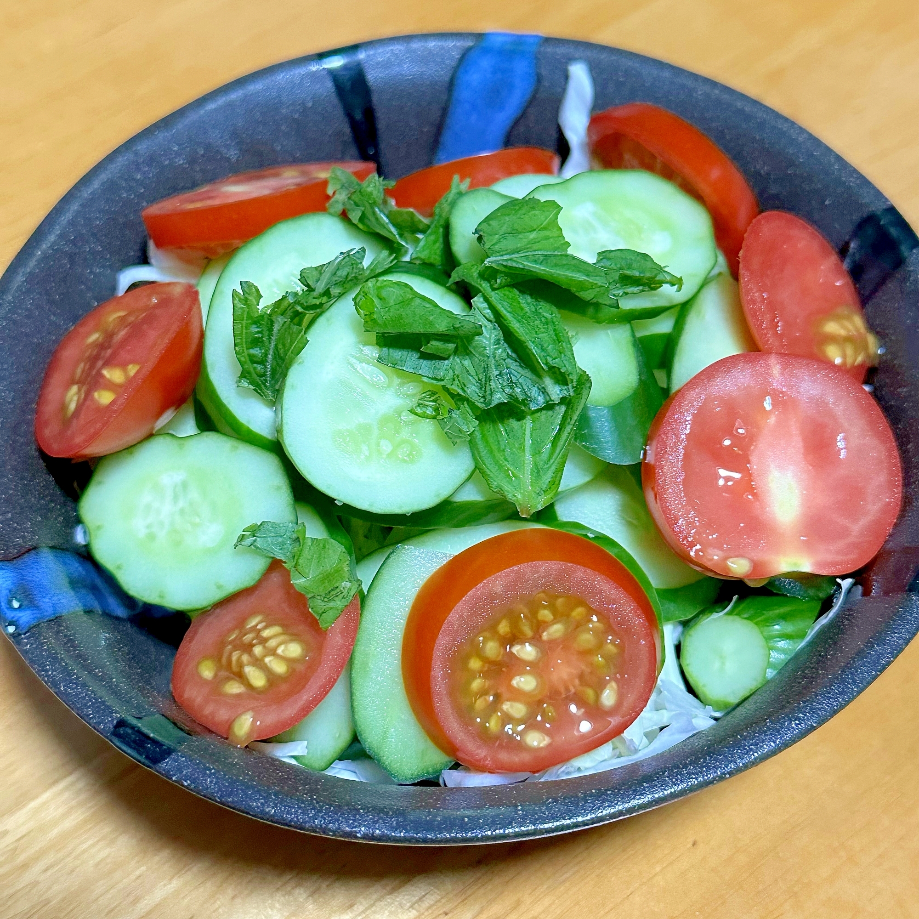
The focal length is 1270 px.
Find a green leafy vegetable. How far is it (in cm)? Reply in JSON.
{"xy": [550, 260], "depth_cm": 21.0}
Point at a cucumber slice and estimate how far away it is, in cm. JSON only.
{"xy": [365, 417], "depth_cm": 21.4}
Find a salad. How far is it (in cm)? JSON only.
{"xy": [479, 447], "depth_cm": 20.9}
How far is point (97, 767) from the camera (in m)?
0.230
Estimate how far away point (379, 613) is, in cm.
21.2
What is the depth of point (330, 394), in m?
0.213
